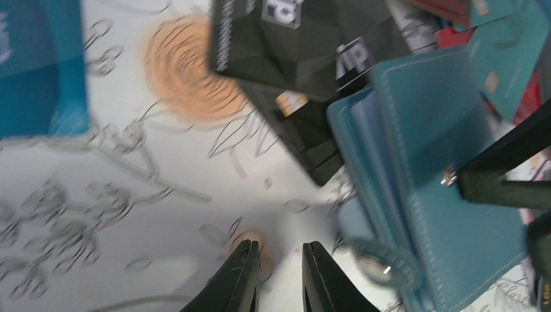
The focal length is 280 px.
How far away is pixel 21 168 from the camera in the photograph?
0.077m

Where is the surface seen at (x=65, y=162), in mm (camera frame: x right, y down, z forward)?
(-62, 2, 81)

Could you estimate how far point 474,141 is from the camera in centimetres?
12.4

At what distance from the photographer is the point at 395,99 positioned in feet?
0.342

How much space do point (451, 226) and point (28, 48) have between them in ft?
0.521

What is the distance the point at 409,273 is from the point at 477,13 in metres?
0.147

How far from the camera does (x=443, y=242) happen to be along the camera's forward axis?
0.112 meters

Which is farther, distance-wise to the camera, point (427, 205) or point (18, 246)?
point (427, 205)

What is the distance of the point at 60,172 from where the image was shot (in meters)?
0.081

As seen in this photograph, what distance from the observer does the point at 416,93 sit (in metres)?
0.109

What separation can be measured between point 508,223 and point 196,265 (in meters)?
0.139

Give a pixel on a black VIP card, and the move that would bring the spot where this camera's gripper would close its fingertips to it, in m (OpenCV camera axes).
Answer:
[292, 45], offset (0.005, -0.078, 0.018)

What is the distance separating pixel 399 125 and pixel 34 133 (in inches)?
4.65

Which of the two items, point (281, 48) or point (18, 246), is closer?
point (18, 246)

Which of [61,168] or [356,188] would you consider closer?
[61,168]

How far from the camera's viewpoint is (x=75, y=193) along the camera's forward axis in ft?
0.268

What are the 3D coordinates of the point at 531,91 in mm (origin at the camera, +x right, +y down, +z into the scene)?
(164, -41, 179)

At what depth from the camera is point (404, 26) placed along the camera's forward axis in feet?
0.464
